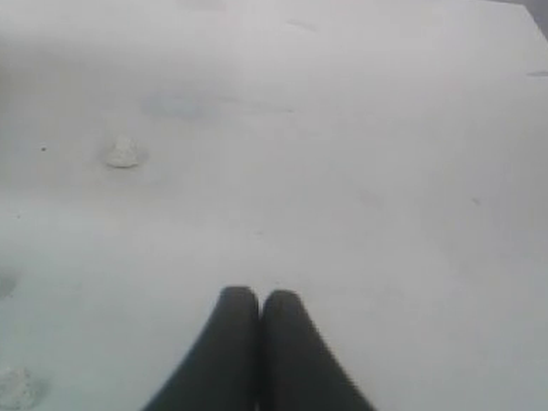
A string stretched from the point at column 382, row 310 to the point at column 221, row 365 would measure 10.7 inches.
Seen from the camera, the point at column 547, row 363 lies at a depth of 13.3 inches.
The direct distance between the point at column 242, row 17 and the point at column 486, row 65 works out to 8.5 inches.
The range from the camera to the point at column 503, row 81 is 22.4 inches.
